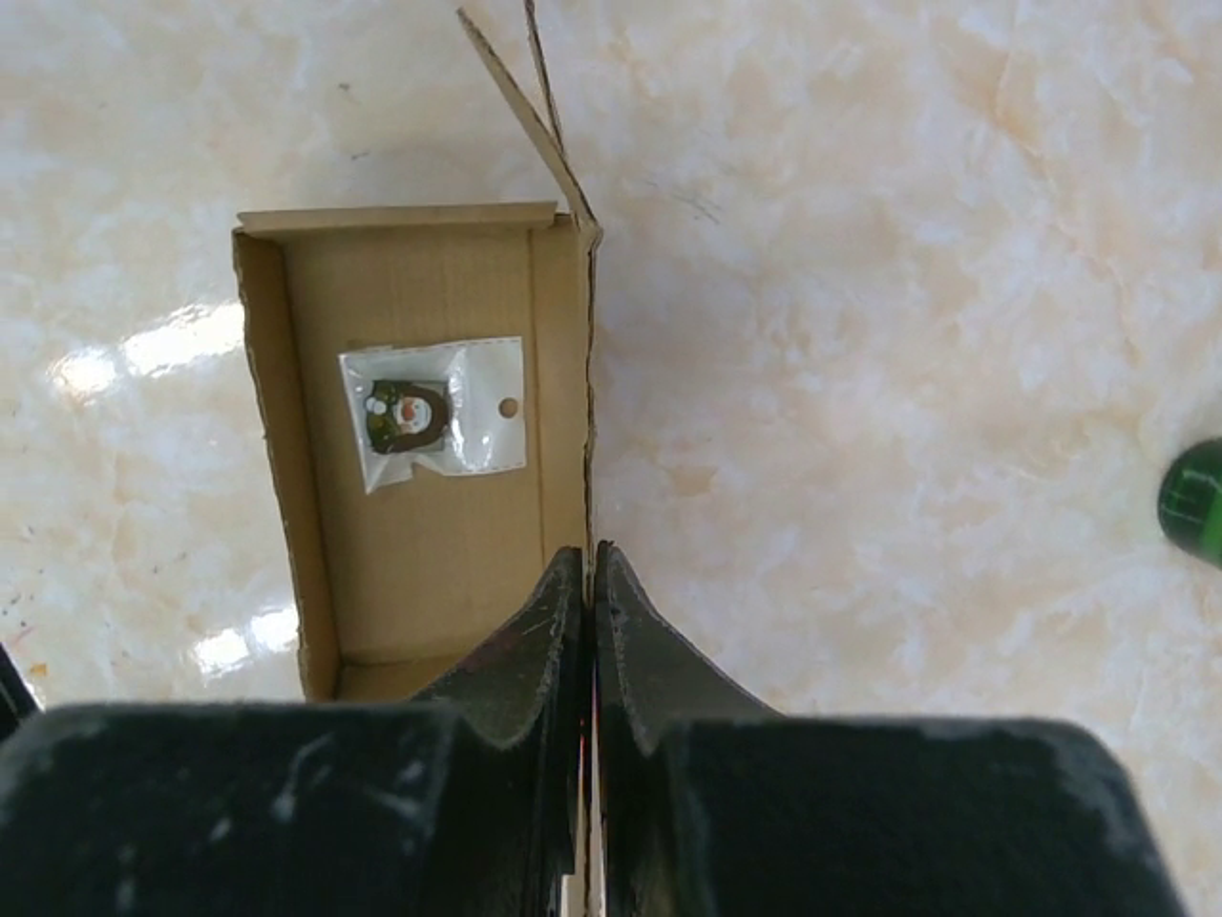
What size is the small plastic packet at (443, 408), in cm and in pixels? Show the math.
True size ≈ 6.4 cm
Edge pixels: (354, 422), (522, 396)
Apparent size = √((522 − 354)² + (422 − 396)²) = 170 px
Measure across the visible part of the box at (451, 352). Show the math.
True size ≈ 12.1 cm
Edge pixels: (257, 385), (588, 330)
Apparent size = √((588 − 257)² + (385 − 330)²) = 336 px
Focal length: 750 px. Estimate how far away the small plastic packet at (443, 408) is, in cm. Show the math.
Depth = focal length × true size / apparent size = 750 × 6.4 / 170 = 28.2 cm
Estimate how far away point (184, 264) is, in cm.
27.1
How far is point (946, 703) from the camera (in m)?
0.367
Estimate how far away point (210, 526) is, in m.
0.290
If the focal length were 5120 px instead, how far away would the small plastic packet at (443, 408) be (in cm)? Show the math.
Depth = focal length × true size / apparent size = 5120 × 6.4 / 170 = 192.8 cm
